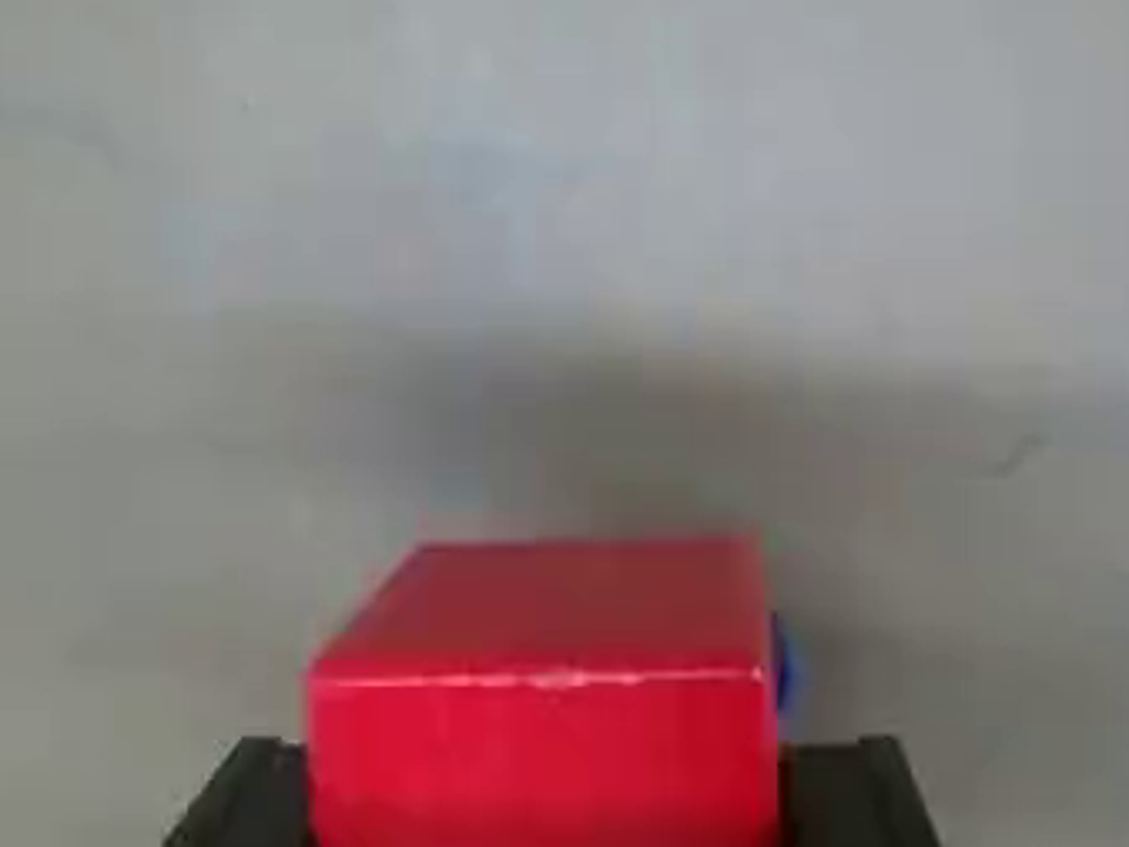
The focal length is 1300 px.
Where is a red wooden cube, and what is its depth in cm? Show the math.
Position in the image: (547, 801)
Opposite edges: (310, 815), (779, 807)
Size in the image = √((779 − 310)² + (815 − 807)²) = 469 px
Physical size ≈ 4.6 cm
Distance = focal length × physical size ÷ size in the image = 1300 × 4.6 ÷ 469 = 12.8 cm
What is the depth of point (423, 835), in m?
0.13
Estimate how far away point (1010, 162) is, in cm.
25.8
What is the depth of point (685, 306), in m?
0.26
